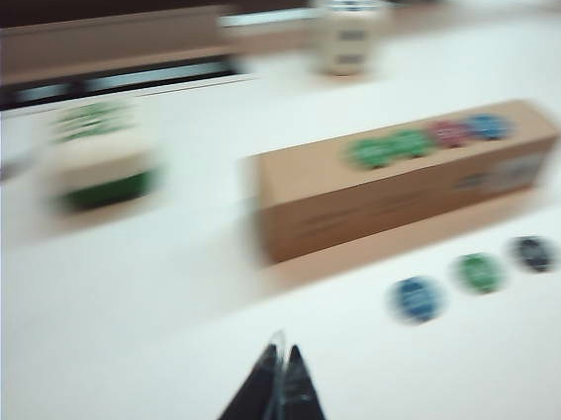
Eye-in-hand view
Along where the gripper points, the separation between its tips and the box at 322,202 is 23.5 cm.
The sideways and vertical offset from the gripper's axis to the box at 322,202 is 0.5 cm right and 10.3 cm down.
